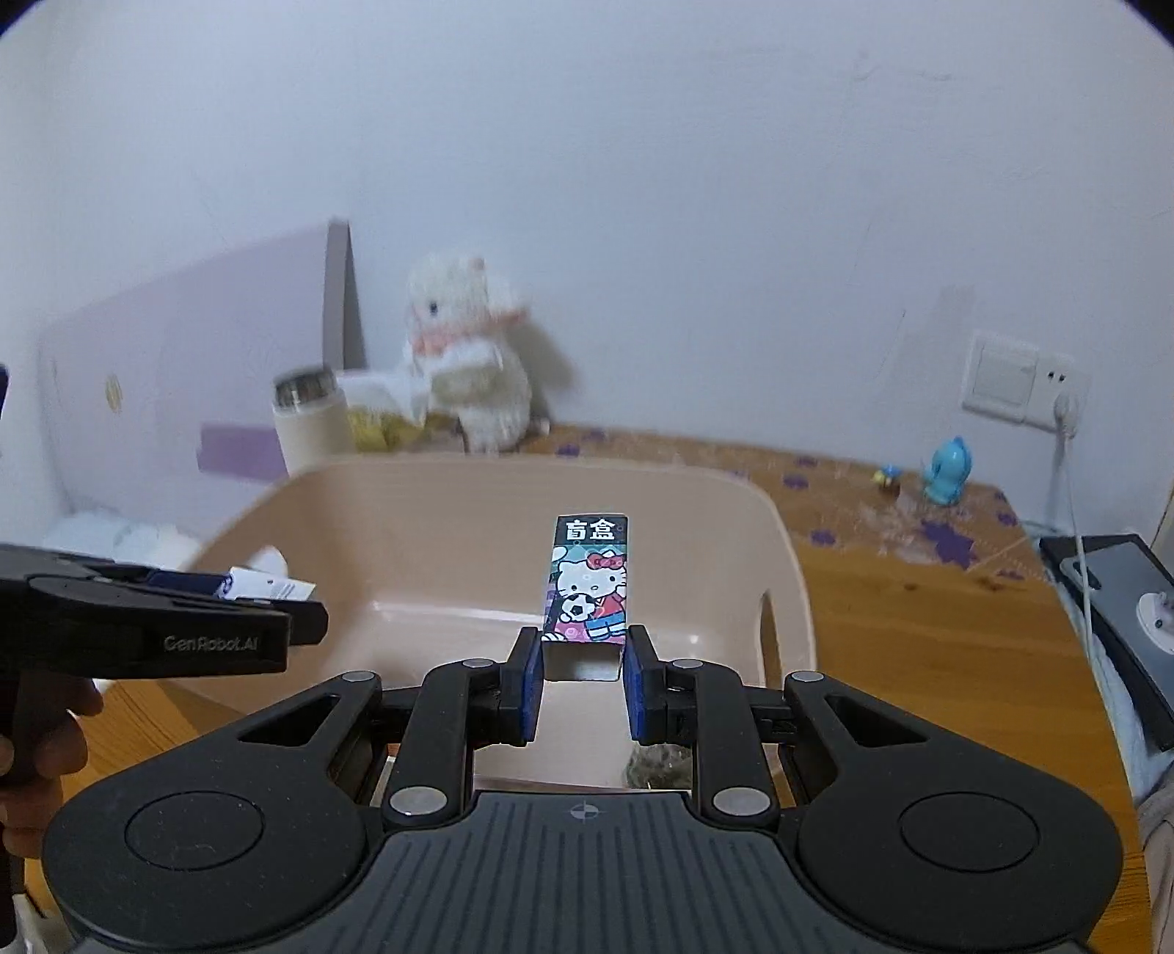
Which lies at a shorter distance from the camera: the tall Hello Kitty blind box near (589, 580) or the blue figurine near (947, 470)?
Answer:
tall Hello Kitty blind box
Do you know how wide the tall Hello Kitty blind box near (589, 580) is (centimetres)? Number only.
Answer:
2.1
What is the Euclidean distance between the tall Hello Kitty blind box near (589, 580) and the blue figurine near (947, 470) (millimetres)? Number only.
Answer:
502
